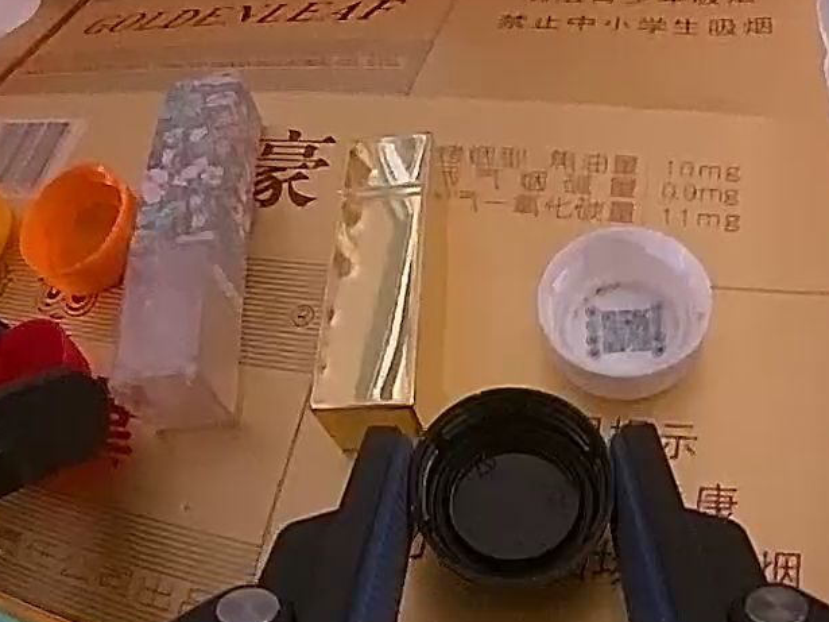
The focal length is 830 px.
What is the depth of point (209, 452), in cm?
14.7
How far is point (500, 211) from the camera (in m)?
0.173
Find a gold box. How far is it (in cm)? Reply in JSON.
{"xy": [378, 343], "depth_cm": 13.7}
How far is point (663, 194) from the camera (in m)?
0.172
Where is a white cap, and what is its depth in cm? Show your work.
Location: (626, 301)
Edges: (540, 280), (702, 341)
Size in pixels = √((702 - 540)² + (341 - 280)²) = 173 px
Physical size ≈ 3.0 cm
Distance = focal length · physical size / size in pixels = 830 · 3.0 / 173 = 14.4 cm
